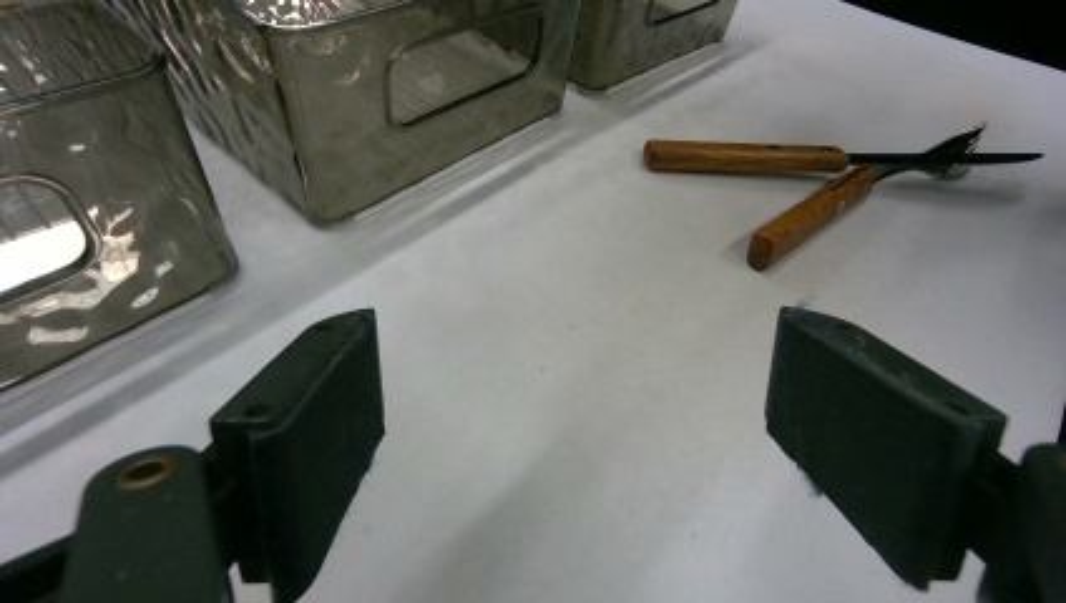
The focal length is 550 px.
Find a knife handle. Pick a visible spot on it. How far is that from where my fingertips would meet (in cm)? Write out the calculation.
Where the fingertips would meet: at (579, 338), depth ≈ 11.4 cm
Knife handle: at (672, 157), depth ≈ 25.7 cm
Forward = object depth - fingertip depth = 25.7 - 11.4 = 14.3 cm
Right of the fingertips ≈ 5.6 cm
Down from the fingertips ≈ -7.6 cm
Straight-line distance = √(forward² + right² + down²) = √(14.3² + 5.6² + (-7.6)²) = 17.1 cm
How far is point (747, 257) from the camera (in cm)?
22.3
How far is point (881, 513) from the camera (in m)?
0.07
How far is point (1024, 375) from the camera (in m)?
0.20
